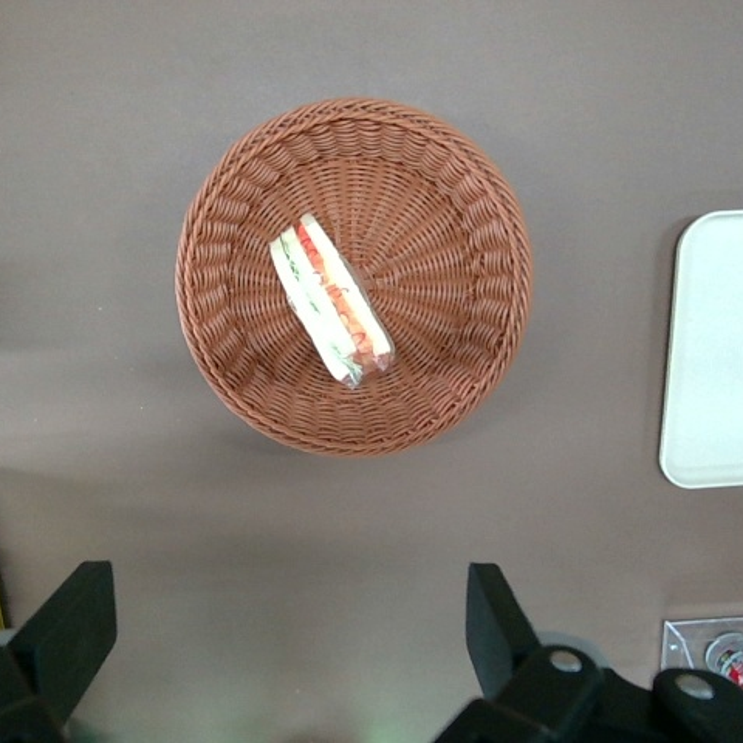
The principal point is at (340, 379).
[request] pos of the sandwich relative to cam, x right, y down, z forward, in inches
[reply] (-0.2, -2.3, 18.0)
